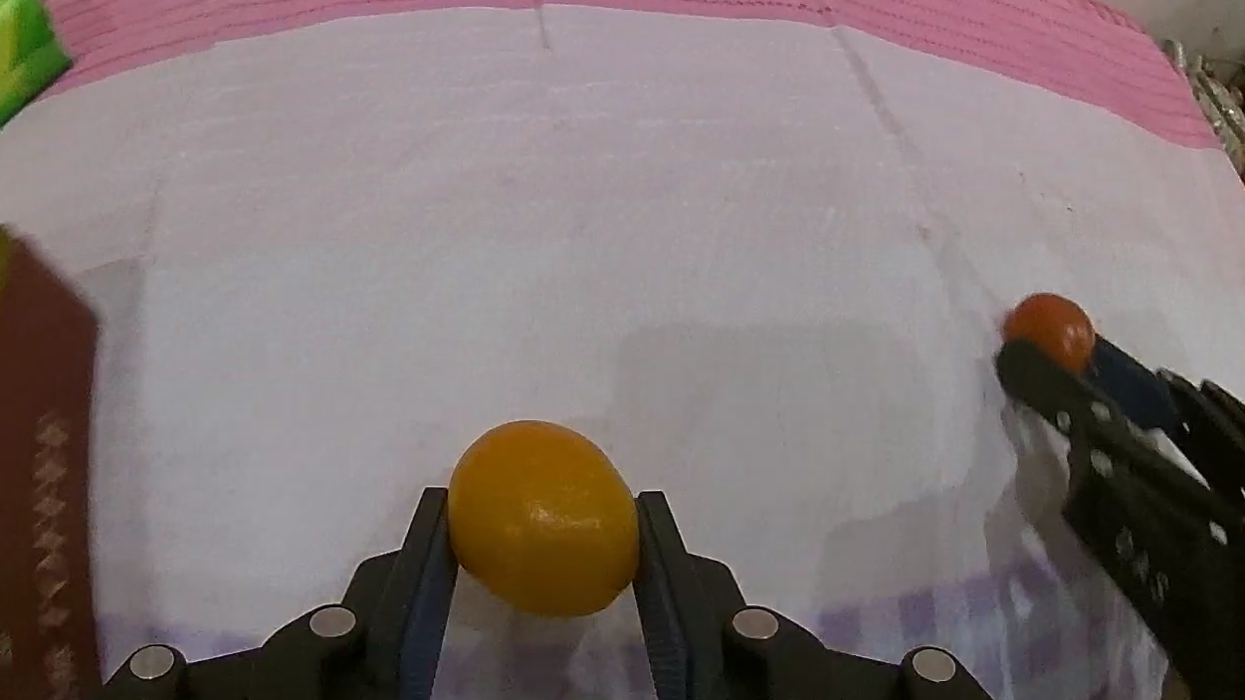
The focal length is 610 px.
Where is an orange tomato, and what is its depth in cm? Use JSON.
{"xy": [539, 509], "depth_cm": 10.0}
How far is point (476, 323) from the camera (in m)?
0.171
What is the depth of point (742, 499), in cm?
14.9
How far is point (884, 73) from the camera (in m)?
0.231
